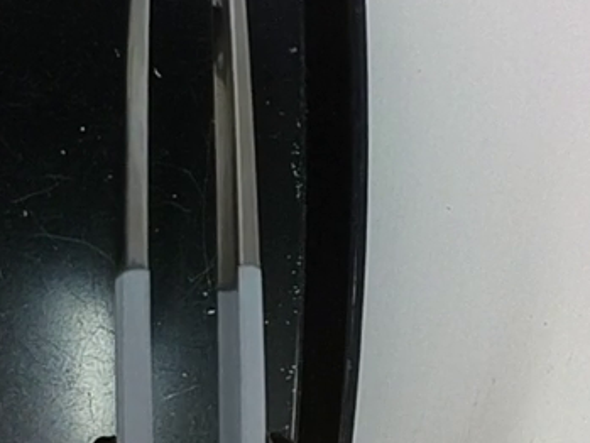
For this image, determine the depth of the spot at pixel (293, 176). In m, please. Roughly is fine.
0.22 m or so.
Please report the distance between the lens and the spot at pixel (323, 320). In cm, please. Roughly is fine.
It's roughly 22 cm from the lens.
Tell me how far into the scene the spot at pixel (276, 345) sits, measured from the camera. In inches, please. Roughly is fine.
About 9 in.
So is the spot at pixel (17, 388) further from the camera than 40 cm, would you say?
No.
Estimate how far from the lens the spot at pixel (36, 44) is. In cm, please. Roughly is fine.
Roughly 18 cm from the viewpoint.
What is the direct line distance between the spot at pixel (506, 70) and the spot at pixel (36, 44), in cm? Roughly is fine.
Straight line: 19 cm.
